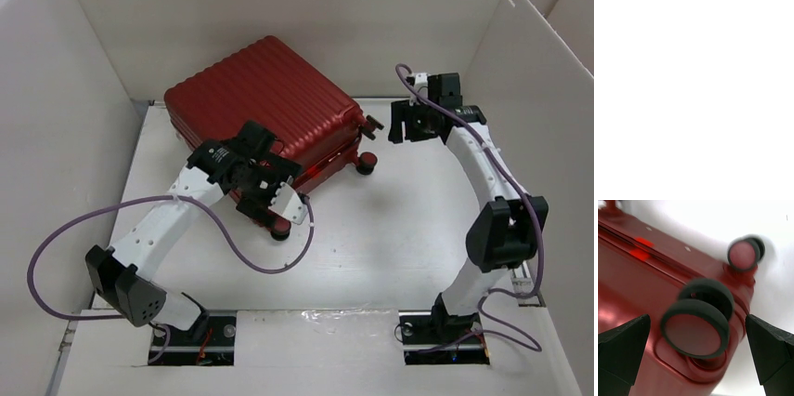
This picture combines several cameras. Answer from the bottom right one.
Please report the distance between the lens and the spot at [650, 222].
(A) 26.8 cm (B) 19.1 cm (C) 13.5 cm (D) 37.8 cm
(D)

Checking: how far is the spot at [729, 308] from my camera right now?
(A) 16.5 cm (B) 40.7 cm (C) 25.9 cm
(A)

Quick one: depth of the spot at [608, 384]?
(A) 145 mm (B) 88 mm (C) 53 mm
(B)

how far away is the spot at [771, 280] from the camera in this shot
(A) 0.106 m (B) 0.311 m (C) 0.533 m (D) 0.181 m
(B)

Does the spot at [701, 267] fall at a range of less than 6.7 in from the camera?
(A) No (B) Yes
(A)

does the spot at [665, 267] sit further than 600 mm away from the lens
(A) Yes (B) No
(B)

